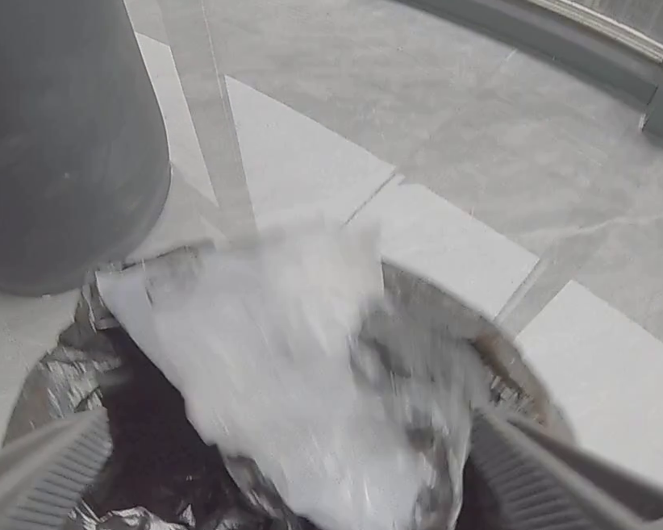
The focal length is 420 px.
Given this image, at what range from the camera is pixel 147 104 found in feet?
1.31

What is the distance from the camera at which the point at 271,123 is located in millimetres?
587

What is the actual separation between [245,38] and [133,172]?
462 millimetres

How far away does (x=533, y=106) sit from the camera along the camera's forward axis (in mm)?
619

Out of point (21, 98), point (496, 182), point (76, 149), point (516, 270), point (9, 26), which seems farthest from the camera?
point (496, 182)

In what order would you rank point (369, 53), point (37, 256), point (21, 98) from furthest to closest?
point (369, 53) → point (37, 256) → point (21, 98)

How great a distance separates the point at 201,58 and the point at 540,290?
66.1cm

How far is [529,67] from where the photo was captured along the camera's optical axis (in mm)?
677

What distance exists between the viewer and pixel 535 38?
0.69m

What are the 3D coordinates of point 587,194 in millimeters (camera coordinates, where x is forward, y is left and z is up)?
(527, -353, 87)

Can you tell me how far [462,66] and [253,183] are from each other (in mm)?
434

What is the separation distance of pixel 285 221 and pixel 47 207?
26.9 cm

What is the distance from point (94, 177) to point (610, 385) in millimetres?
560

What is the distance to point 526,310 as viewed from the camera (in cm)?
44.4

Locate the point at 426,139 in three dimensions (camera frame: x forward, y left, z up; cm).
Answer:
(57.3, -13.7, 17.4)

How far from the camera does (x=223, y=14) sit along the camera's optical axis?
0.77 m

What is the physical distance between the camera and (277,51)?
689 mm

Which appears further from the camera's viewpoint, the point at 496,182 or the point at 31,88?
the point at 496,182

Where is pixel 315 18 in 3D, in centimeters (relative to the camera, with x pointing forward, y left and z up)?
(75.3, 2.3, 49.3)

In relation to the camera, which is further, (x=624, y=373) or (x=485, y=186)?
(x=485, y=186)

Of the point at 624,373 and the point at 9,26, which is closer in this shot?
the point at 9,26

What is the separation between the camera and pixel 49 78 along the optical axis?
253 millimetres

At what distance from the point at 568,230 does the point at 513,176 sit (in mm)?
102
